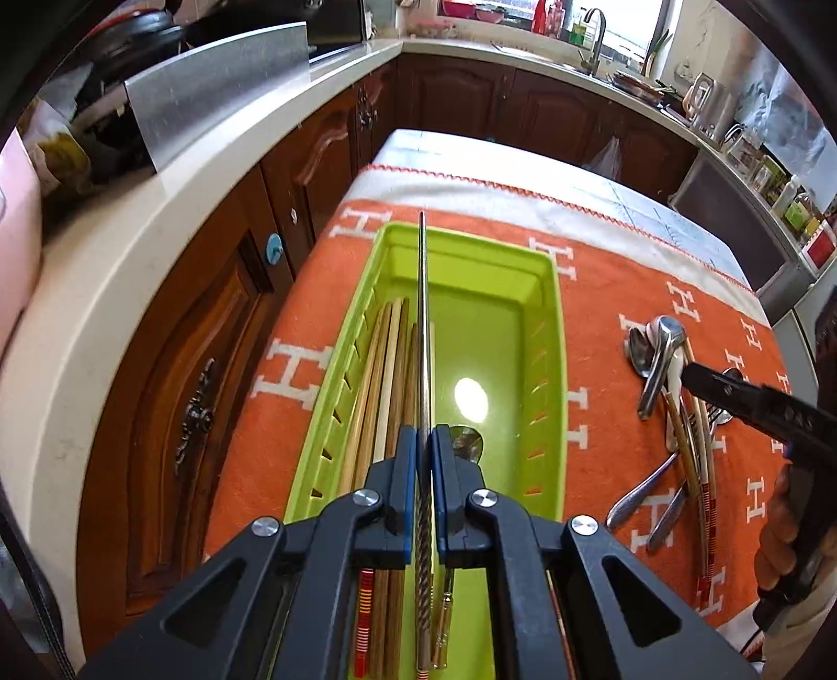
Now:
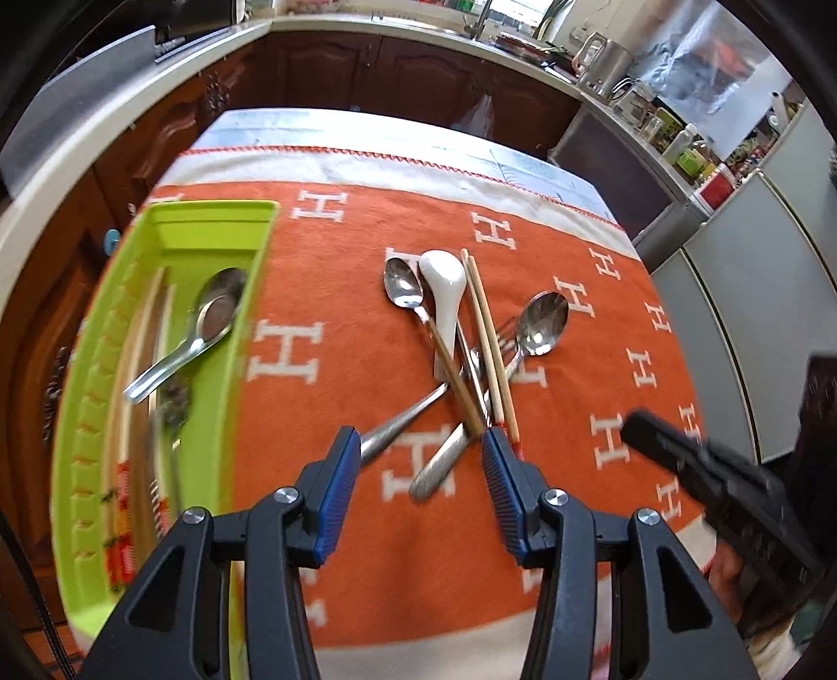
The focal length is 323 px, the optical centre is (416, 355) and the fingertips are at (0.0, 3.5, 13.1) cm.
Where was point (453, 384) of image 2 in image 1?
[681, 450]
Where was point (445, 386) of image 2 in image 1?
[675, 453]
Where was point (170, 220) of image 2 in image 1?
[406, 245]
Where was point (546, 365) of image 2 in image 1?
[726, 434]
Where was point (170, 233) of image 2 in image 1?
[401, 259]
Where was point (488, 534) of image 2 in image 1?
[686, 579]
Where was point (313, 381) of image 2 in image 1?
[585, 447]
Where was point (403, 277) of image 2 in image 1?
[641, 347]
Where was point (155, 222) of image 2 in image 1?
[390, 244]
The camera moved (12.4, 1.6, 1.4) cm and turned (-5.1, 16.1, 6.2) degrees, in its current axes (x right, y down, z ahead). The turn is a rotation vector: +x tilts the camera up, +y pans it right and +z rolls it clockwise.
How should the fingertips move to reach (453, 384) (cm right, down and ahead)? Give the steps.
Match in image 1: (681, 450)
Lens distortion: too large to triangulate
Depth by eye ≈ 21.0 cm
Right of the camera = (x − centre x) × depth / focal length = (453 − 416) × 21.0 / 323 = 2.4 cm
Down from the camera = (y − centre y) × depth / focal length = (384 − 355) × 21.0 / 323 = 1.9 cm
Offset = (right, down, depth) − fingertips = (2.4, 1.9, 21.0) − (0.0, 3.5, 13.1) = (2.4, -1.6, 7.9) cm
If I closed now, would that point be between the fingertips? no
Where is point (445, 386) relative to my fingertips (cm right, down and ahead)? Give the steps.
Match in image 1: (675, 453)
Lens distortion: too large to triangulate
Depth by eye ≈ 21.4 cm
Right of the camera = (x − centre x) × depth / focal length = (445 − 416) × 21.4 / 323 = 1.9 cm
Down from the camera = (y − centre y) × depth / focal length = (386 − 355) × 21.4 / 323 = 2.1 cm
Offset = (right, down, depth) − fingertips = (1.9, 2.1, 21.4) − (0.0, 3.5, 13.1) = (1.9, -1.4, 8.3) cm
If I closed now, would that point be between the fingertips? no
